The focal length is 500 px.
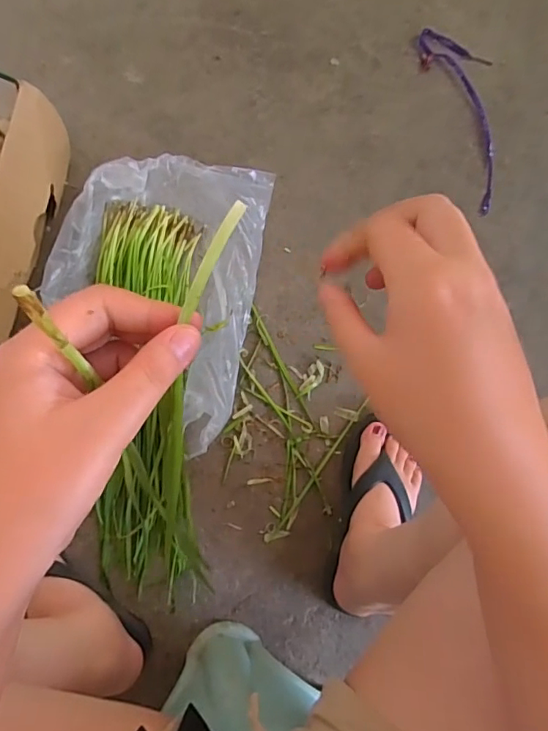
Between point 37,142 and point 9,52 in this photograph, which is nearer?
point 37,142

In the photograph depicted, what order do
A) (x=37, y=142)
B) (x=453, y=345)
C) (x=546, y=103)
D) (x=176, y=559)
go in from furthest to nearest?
(x=546, y=103)
(x=176, y=559)
(x=37, y=142)
(x=453, y=345)

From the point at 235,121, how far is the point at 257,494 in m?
0.511

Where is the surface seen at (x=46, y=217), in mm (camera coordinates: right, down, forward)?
(-295, -192, 649)

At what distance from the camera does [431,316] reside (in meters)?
0.191

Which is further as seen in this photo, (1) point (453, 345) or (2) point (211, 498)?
(2) point (211, 498)

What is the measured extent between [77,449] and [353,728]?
30.4 centimetres

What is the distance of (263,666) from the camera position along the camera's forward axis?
0.562m

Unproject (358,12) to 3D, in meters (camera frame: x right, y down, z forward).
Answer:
(0.129, -0.538, 0.762)

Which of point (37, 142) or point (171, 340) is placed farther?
point (37, 142)

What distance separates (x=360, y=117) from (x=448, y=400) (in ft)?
2.170

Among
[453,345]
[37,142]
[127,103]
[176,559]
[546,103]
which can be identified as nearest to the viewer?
[453,345]

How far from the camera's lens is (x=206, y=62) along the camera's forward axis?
0.714 m

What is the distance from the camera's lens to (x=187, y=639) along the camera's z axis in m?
0.595

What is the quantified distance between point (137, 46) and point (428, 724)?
0.826 m

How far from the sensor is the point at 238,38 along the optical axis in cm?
72.6

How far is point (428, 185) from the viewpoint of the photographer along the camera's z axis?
0.724 m

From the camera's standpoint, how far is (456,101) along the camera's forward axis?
0.752 meters

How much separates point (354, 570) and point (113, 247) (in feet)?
1.569

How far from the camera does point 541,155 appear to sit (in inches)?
29.75

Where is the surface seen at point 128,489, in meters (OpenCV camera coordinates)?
(-0.175, 0.149, 0.602)

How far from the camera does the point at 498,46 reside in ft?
2.545

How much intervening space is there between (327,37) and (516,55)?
11.74 inches
